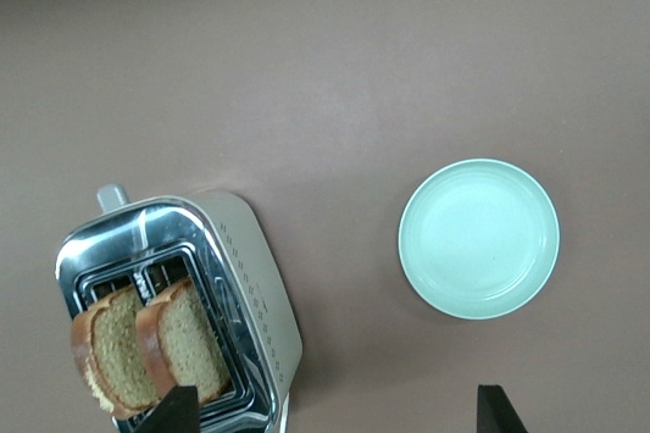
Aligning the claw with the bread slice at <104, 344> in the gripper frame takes 21cm left and 6cm down.
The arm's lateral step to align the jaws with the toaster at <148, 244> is 19cm left.
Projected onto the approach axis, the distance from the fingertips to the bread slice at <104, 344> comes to 22cm.
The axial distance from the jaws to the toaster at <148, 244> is 25cm.
